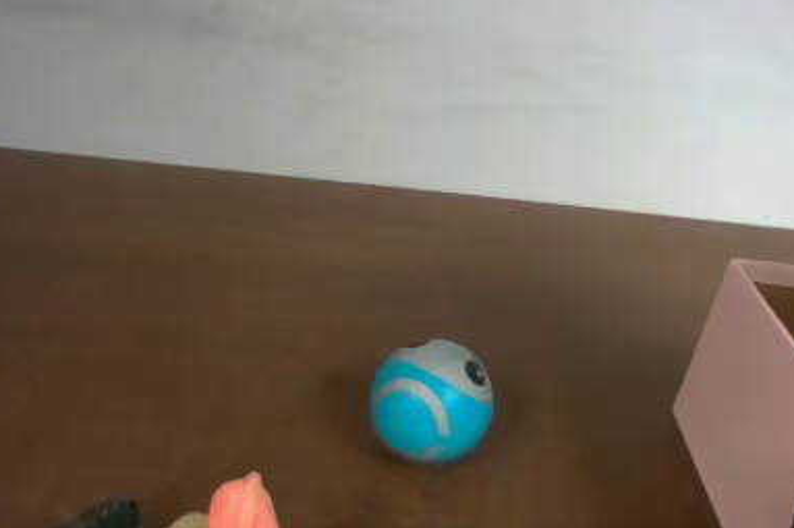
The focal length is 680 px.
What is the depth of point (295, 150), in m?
0.595
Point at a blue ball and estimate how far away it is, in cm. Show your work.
Pixel: (430, 402)
Endpoints: (372, 400), (492, 400)
Apparent span = 492 - 372 = 120 px
Real span: about 5.5 cm
Distance from the camera = focal length * real span / apparent span = 680 * 5.5 / 120 = 31.2 cm
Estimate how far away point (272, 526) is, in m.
0.223
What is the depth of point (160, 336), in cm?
38.8
